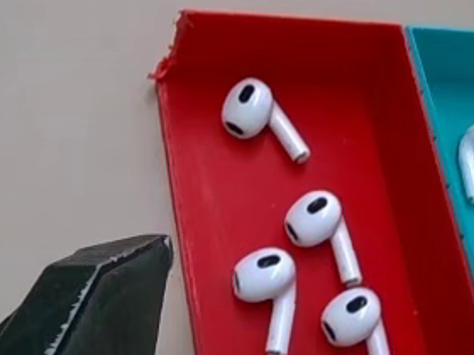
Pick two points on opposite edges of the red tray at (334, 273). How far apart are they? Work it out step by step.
True size ~ 7.9 cm
Opposite edges: (188, 295), (463, 254)
Size in pixels = sqrt((463 - 188)**2 + (295 - 254)**2) = 278 px
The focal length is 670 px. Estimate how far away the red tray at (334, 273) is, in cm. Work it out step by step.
Depth = focal length * true size / size in pixels = 670 * 7.9 / 278 = 19.0 cm
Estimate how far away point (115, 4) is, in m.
0.215
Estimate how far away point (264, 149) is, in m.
0.211
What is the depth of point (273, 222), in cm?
20.3
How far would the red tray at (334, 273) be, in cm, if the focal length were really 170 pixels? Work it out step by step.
Depth = focal length * true size / size in pixels = 170 * 7.9 / 278 = 4.8 cm
